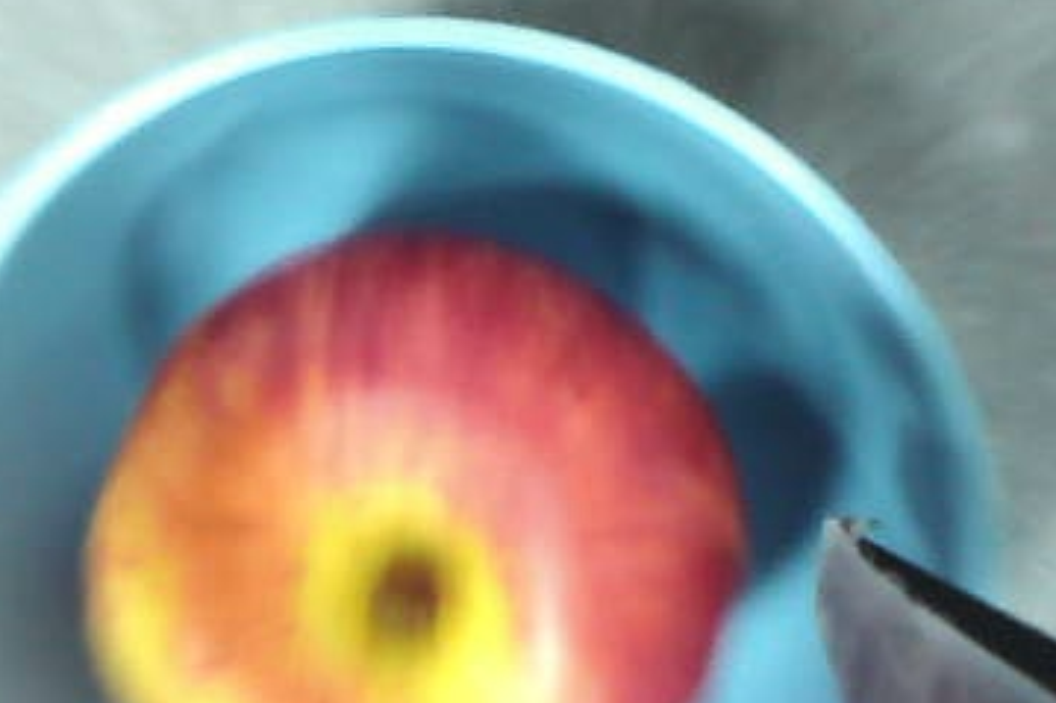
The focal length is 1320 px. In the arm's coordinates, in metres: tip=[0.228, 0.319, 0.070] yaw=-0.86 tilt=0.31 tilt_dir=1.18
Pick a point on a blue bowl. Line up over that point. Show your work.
Blue bowl: at (269, 148)
Going straight down, the gripper lands at: (389, 541)
Gap right in the picture ≈ -0.020 m
Gap up in the picture ≈ 0.042 m
Picture right, in the arm's axes = (cos(yaw), sin(yaw)) = (cos(-0.86), sin(-0.86)) = (0.652, -0.758)
Picture up, in the arm's axes = (-sin(yaw), cos(yaw)) = (0.758, 0.652)
Move = gap right · picture right + gap up · picture up = -0.020 · (0.652, -0.758) + 0.042 · (0.758, 0.652) = (0.019, 0.043) m
New position = tip + move = (0.228, 0.319) + (0.019, 0.043) = (0.247, 0.362) m
Length of the move = √(0.019² + 0.043²) = 0.047 m
Lined up already (within 0.02 m)? 0.047 ≥ 0.02, so no
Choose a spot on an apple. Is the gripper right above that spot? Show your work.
Apple: at (419, 554)
Going straight down, the gripper lands at: (389, 541)
Gap right in the picture ≈ 0.002 m
Gap up in the picture ≈ -0.002 m
Picture right, in the arm's axes = (cos(yaw), sin(yaw)) = (cos(-0.86), sin(-0.86)) = (0.652, -0.758)
Picture up, in the arm's axes = (-sin(yaw), cos(yaw)) = (0.758, 0.652)
Move = gap right · picture right + gap up · picture up = 0.002 · (0.652, -0.758) + (-0.002) · (0.758, 0.652) = (0.000, -0.003) m
New position = tip + move = (0.228, 0.319) + (0.000, -0.003) = (0.228, 0.316) m
Length of the move = √(0.000² + (-0.003)²) = 0.003 m
Lined up (within 0.02 m)? 0.003 < 0.02, so yes
